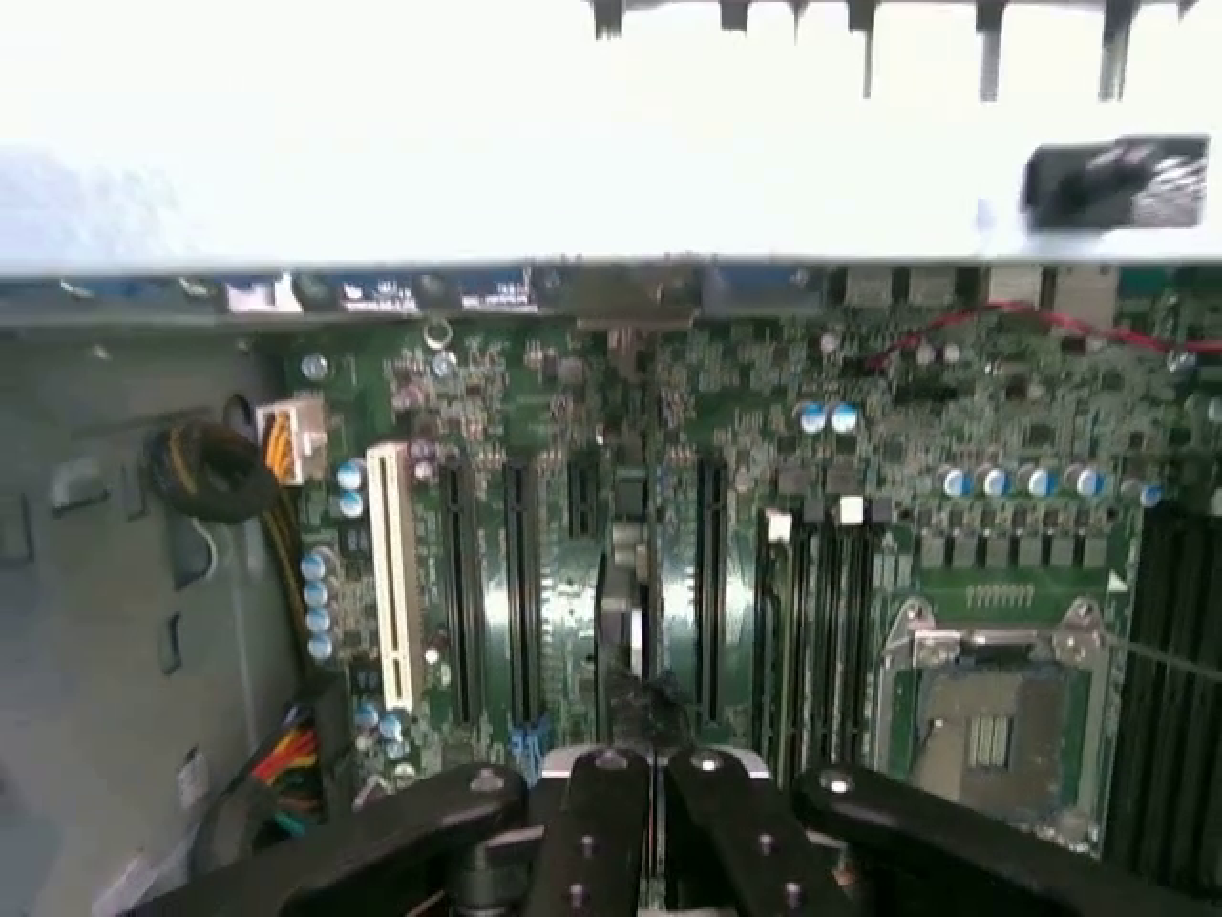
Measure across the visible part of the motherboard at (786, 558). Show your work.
Actual span: about 27.3 cm
Edge pixels: (304, 558), (1140, 558)
Span in pixels = 1140 - 304 = 836 px
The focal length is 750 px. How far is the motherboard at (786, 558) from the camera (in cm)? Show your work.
Distance from the camera = focal length * actual span / span in pixels = 750 * 27.3 / 836 = 24.5 cm
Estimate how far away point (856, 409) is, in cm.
23.3
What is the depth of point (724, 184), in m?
0.083
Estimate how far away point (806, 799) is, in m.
0.098
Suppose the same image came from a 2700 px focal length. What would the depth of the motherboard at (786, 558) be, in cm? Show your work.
Distance from the camera = focal length * actual span / span in pixels = 2700 * 27.3 / 836 = 88.2 cm
